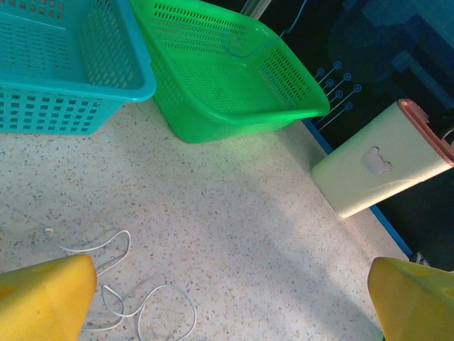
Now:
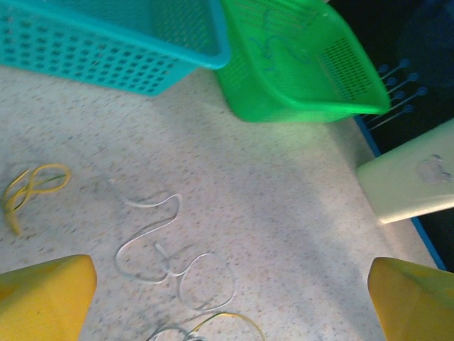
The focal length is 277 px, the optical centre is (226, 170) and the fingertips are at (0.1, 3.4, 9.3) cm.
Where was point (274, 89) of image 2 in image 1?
[207, 110]
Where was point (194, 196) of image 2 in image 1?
[145, 228]
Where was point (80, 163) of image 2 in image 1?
[12, 217]
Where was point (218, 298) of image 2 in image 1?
[182, 328]
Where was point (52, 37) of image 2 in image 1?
out of view
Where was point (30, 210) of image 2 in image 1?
out of view
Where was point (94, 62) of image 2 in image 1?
[13, 112]
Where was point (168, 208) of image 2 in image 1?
[117, 246]
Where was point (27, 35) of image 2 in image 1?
out of view
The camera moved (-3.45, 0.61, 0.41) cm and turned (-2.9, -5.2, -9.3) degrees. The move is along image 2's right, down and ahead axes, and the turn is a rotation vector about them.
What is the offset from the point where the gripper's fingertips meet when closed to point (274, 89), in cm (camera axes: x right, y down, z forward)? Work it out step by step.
Same point in image 1: (207, 110)
Lens distortion: small
Without the rotation = (207, 110) rotated by (2.9, 5.2, 9.3) degrees = (243, 95)
Parallax in x = 243 − 274 = -31 px
Pixels from centre = 243 − 226 = 17 px
Depth = (focal length × move right − pixels from centre × move ahead) ÷ parallax = (277 × (-3.45) − 17 × 0.41) ÷ (-31) = (-955.65 − 6.97) ÷ (-31) = -962.62 ÷ (-31) = 31.1 cm
Right of the camera = (x − centre x) × depth ÷ focal length = (274 − 226) × 31.1 ÷ 277 = 5.4 cm
Down from the camera = (y − centre y) × depth ÷ focal length = (89 − 170) × 31.1 ÷ 277 = -9.1 cm
Offset = (right, down, depth) − fingertips = (5.4, -9.1, 31.1) − (0.1, 3.4, 9.3) = (5.3, -12.5, 21.8) cm
Would closing now pinch that exact spot? no
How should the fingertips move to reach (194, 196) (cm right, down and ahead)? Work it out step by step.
Same point in image 1: (145, 228)
Lens distortion: small
Without the rotation = (145, 228) rotated by (2.9, 5.2, 9.3) degrees = (165, 201)
Parallax in x = 165 − 194 = -29 px
Pixels from centre = 165 − 226 = -61 px
Depth = (focal length × move right − pixels from centre × move ahead) ÷ parallax = (277 × (-3.45) − (-61) × 0.41) ÷ (-29) = (-955.65 − (-25.01)) ÷ (-29) = -930.64 ÷ (-29) = 32.1 cm
Right of the camera = (x − centre x) × depth ÷ focal length = (194 − 226) × 32.1 ÷ 277 = -3.7 cm
Down from the camera = (y − centre y) × depth ÷ focal length = (196 − 170) × 32.1 ÷ 277 = 3.0 cm
Offset = (right, down, depth) − fingertips = (-3.7, 3.0, 32.1) − (0.1, 3.4, 9.3) = (-3.8, -0.4, 22.8) cm
Would closing now pinch that exact spot? no
